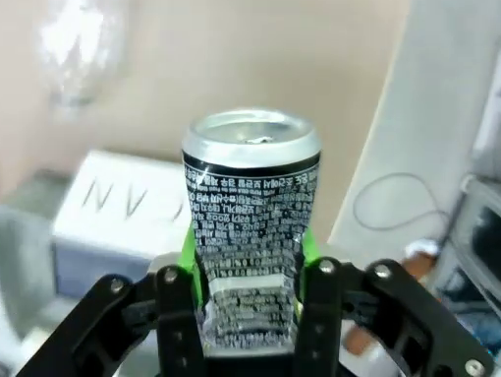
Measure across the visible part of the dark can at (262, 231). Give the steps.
Real size ≈ 3.8 cm
Edges: (193, 233), (305, 231)
Size in pixels = √((305 − 193)² + (233 − 231)²) = 112 px
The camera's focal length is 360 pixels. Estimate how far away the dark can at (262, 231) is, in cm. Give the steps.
Distance = focal length × real size ÷ size in pixels = 360 × 3.8 ÷ 112 = 12.2 cm
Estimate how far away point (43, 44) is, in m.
0.335
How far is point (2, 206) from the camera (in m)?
0.293
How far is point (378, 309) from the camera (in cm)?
9.8
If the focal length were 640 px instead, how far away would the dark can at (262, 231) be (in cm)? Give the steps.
Distance = focal length × real size ÷ size in pixels = 640 × 3.8 ÷ 112 = 21.7 cm
